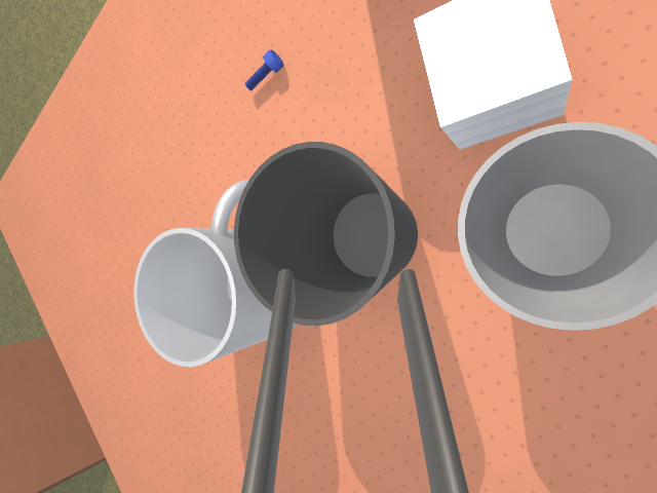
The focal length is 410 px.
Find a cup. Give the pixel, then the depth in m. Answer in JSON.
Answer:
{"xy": [321, 231], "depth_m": 0.283}

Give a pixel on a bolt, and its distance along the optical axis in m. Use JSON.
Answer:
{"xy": [265, 69], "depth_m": 0.311}

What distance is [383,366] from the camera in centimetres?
28.4

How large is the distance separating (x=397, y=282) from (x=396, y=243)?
0.093 m

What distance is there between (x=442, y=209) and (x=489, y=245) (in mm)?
60

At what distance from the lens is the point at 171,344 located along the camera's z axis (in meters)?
0.264

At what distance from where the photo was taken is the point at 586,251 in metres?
0.225

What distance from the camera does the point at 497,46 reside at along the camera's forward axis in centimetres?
19.4

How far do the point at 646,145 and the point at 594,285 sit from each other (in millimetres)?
72

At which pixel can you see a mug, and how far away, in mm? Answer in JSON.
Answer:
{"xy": [198, 293], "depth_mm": 310}

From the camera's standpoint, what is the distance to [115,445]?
1.352 feet

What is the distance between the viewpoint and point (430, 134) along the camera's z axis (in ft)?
0.874

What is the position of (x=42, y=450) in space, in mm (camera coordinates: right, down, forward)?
(-1087, 774, 1560)

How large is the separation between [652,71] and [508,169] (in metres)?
0.105

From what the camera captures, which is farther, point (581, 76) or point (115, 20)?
point (115, 20)

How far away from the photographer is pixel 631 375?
221 mm

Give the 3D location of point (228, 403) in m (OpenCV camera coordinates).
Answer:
(-0.084, 0.132, 0.346)

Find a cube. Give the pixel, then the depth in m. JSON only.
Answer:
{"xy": [493, 67], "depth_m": 0.195}

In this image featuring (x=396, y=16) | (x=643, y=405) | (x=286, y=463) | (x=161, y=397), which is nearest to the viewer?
(x=643, y=405)

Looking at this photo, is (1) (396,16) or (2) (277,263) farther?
(1) (396,16)

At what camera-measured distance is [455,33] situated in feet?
0.663
